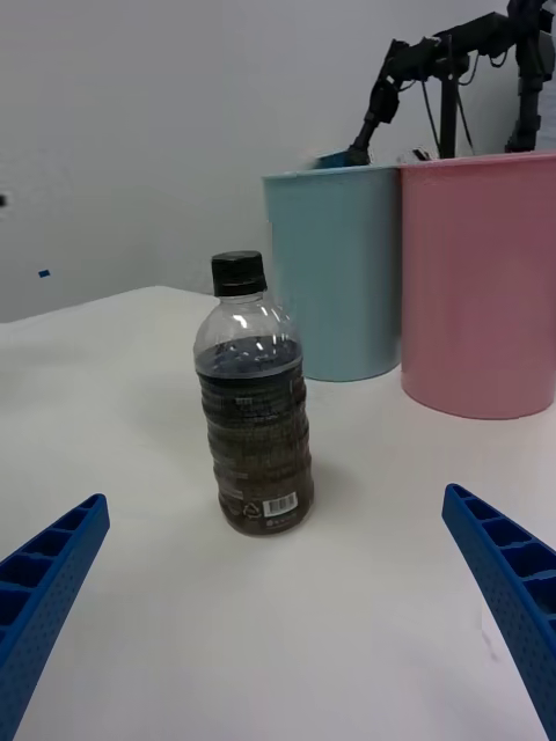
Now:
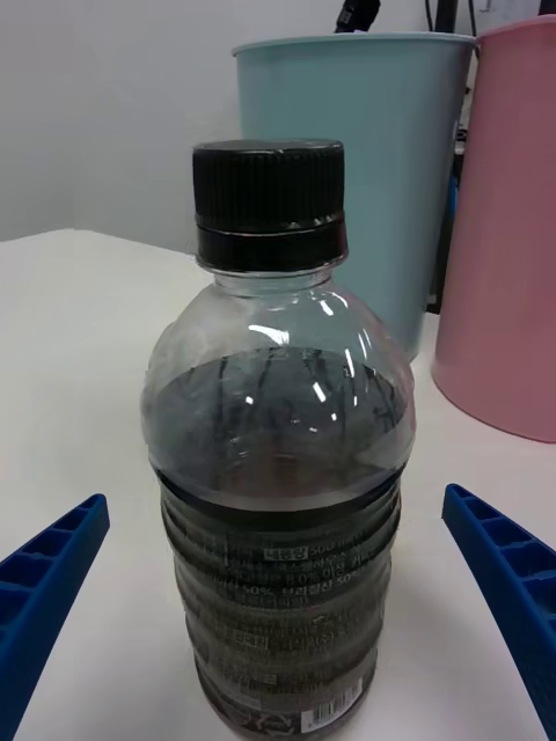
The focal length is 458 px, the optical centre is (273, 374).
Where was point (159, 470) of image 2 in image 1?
[199, 372]
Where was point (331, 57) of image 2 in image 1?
[312, 186]
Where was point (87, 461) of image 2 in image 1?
[167, 425]
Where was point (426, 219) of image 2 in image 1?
[385, 274]
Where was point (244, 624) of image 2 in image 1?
[232, 441]
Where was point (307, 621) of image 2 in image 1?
[256, 438]
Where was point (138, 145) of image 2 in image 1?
[212, 219]
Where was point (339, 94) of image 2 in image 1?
[318, 205]
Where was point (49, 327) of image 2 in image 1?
[143, 354]
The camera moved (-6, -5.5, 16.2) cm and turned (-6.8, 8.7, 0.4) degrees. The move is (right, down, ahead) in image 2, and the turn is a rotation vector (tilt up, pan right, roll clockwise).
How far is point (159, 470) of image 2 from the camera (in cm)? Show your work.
In image 1: (199, 372)
Lens distortion: small
With the camera's turn undone = (199, 372) rotated by (6.8, -8.7, -0.4) degrees = (124, 317)
Disparity in y = 317 - 470 = -153 px
Pixels from centre = 317 - 374 = -57 px
Depth = (focal length * move down - pixels from centre * move ahead) / disparity = (458 * (-5.5) - (-57) * 16.2) / (-153) = (-2519 - (-923.4)) / (-153) = -1595.6 / (-153) = 10.4 cm
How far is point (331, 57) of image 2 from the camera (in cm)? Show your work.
In image 1: (312, 186)
Lens distortion: too large to triangulate
Depth by eye: about 24.6 cm
